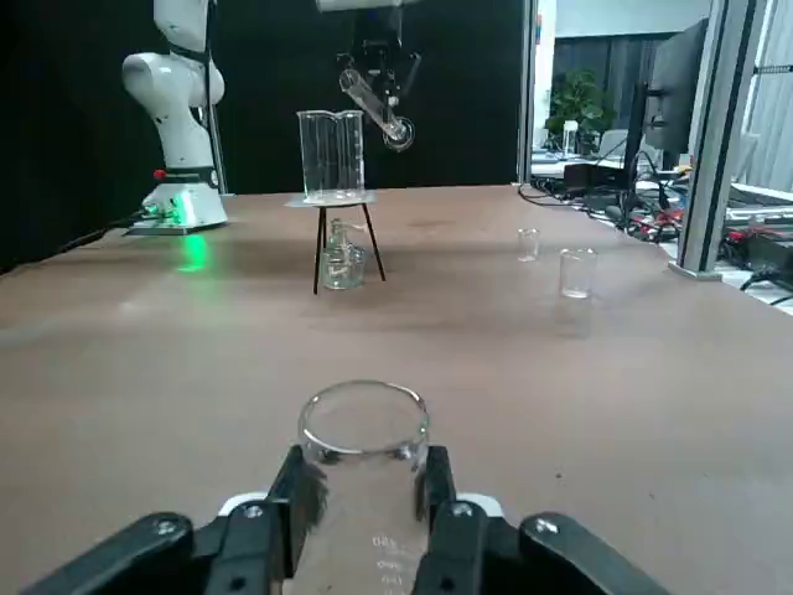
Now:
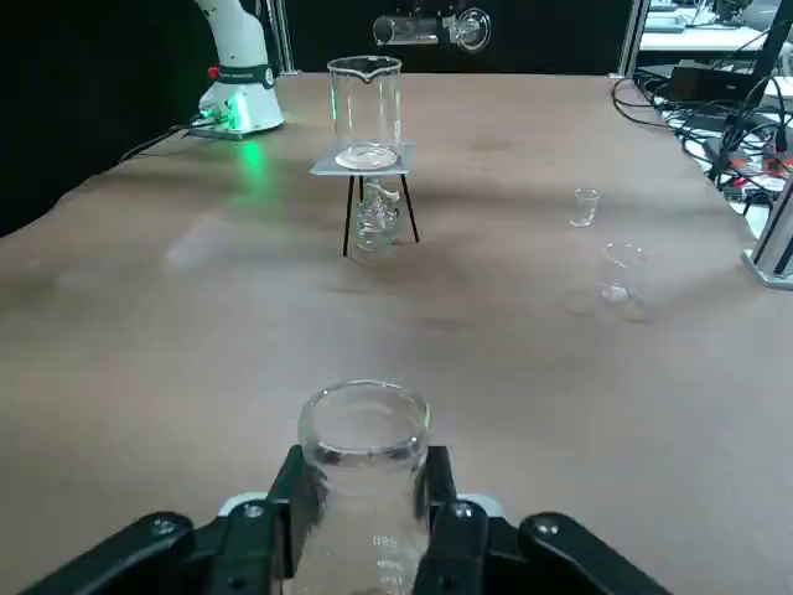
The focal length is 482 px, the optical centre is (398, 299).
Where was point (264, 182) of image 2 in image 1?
[217, 257]
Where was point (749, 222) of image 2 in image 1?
[664, 248]
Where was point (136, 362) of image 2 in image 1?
[100, 384]
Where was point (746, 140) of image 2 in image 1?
[636, 208]
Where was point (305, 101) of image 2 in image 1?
[244, 209]
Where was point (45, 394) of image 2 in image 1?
out of view
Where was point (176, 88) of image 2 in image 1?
[118, 193]
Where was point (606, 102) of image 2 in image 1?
[515, 196]
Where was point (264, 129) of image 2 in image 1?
[209, 225]
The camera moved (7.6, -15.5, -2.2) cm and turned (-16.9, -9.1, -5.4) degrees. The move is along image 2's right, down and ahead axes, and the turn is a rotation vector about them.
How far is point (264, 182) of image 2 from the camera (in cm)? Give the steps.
Same point in image 1: (217, 257)
Lens distortion: small
Without the rotation = (217, 257) rotated by (16.9, 9.1, 5.4) degrees = (302, 97)
Parallax in y = 97 - 182 = -85 px
Pixels from centre = 97 - 299 = -202 px
Depth = (focal length * move down - pixels from centre * move ahead) / parallax = (482 * (-15.5) - (-202) * (-2.2)) / (-85) = (-7471 - 444.4) / (-85) = -7915.4 / (-85) = 93.1 cm
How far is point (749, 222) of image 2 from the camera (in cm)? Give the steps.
Same point in image 1: (664, 248)
Lens distortion: small
Without the rotation = (664, 248) rotated by (16.9, 9.1, 5.4) degrees = (813, 115)
Parallax in y = 115 - 222 = -107 px
Pixels from centre = 115 - 299 = -184 px
Depth = (focal length * move down - pixels from centre * move ahead) / parallax = (482 * (-15.5) - (-184) * (-2.2)) / (-107) = (-7471 - 404.8) / (-107) = -7875.8 / (-107) = 73.6 cm
